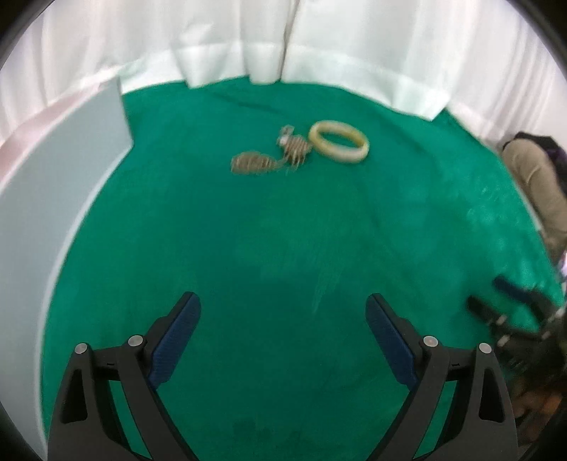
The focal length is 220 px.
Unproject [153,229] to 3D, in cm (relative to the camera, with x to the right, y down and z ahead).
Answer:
(-10.3, -0.6, 15.4)

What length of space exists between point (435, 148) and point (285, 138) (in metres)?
0.28

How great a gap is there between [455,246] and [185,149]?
31.1cm

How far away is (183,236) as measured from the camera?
0.508 ft

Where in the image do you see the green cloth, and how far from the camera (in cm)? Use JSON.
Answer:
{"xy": [269, 227], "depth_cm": 16.8}

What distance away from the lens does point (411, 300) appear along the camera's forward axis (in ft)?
0.46

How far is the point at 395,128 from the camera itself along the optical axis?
28.5cm

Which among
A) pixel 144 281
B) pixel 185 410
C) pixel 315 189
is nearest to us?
pixel 185 410

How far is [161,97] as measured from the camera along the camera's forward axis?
12.20 inches

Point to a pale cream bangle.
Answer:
(338, 145)

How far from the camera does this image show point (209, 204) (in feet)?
0.57

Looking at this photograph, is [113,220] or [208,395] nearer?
[208,395]

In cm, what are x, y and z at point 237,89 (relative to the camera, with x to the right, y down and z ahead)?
(-8.0, -27.2, 33.3)

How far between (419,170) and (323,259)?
0.673 ft

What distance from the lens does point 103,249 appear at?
137mm

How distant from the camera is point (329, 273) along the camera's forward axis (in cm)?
15.0

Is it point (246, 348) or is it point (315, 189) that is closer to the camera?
point (246, 348)

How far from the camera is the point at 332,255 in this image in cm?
15.9

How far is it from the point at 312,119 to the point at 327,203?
0.17 metres

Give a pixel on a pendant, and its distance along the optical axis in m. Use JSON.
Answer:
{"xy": [296, 149], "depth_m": 0.216}
